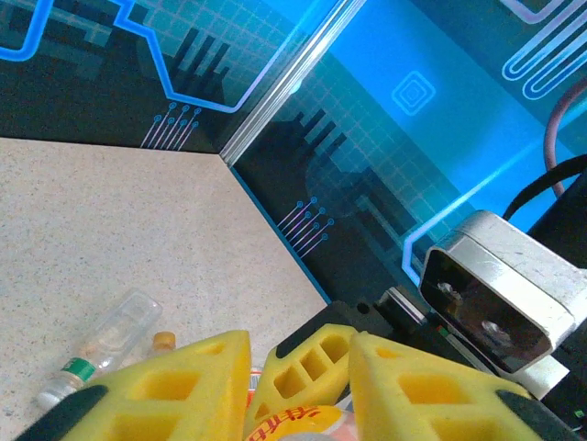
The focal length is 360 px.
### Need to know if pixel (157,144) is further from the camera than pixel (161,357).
Yes

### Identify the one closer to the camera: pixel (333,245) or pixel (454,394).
Pixel (454,394)

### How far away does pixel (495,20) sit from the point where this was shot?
0.679m

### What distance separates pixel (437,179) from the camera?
0.769m

